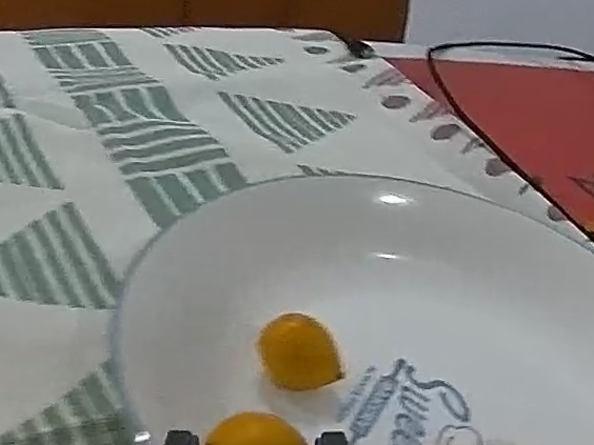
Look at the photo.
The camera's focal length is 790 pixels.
Is the small orange fruit at pixel 298,350 too wide to grasp if the fingers open to 6.1 cm?
[A] Yes
[B] No
Answer: B
What horizontal direction, left or right, takes the white plate at pixel 491,268 to the small orange fruit at pixel 298,350 in this picture?
[A] right
[B] left
Answer: B
Is the white plate at pixel 491,268 down or up from the small orange fruit at pixel 298,350 as it appears in the image?
[A] down
[B] up
Answer: B
